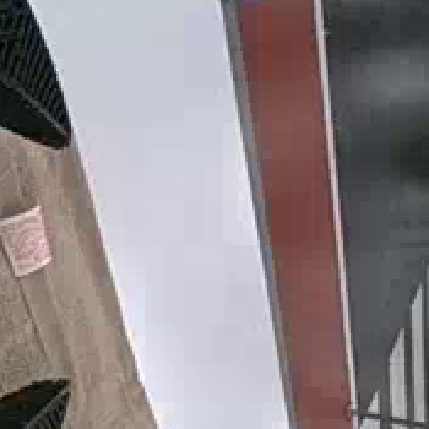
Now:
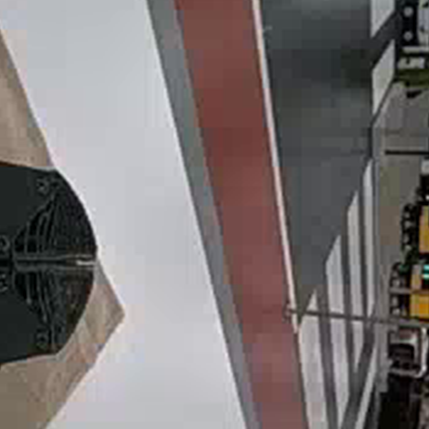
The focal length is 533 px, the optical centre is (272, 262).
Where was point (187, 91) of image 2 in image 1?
[258, 191]
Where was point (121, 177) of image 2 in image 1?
[205, 354]
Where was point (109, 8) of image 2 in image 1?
[205, 165]
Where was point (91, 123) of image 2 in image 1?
[177, 299]
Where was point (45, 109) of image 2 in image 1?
[126, 294]
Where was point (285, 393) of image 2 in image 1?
out of view
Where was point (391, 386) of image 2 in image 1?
out of view
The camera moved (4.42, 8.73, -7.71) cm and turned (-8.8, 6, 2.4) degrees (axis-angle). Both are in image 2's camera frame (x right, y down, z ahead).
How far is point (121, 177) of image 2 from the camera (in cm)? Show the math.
In image 1: (205, 354)
Lens distortion: small
Corrected for the turn = (205, 354) rotated by (8.8, -6, -2.4) degrees = (151, 276)
Shift in y = 276 − 177 = 99 px
Pixels from centre = 276 − 262 = 14 px
Depth = (focal length × move down − pixels from centre × move ahead) ÷ shift = (533 × 8.73 − 14 × (-7.71)) ÷ 99 = (4653.09 − (-107.94)) ÷ 99 = 4761.03 ÷ 99 = 48.1 cm
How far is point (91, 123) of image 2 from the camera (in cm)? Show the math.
In image 1: (177, 299)
Lens distortion: small
Corrected for the turn = (177, 299) rotated by (8.8, -6, -2.4) degrees = (118, 222)
Shift in y = 222 − 123 = 99 px
Pixels from centre = 222 − 262 = -40 px
Depth = (focal length × move down − pixels from centre × move ahead) ÷ shift = (533 × 8.73 − (-40) × (-7.71)) ÷ 99 = (4653.09 − 308.4) ÷ 99 = 4344.69 ÷ 99 = 43.9 cm
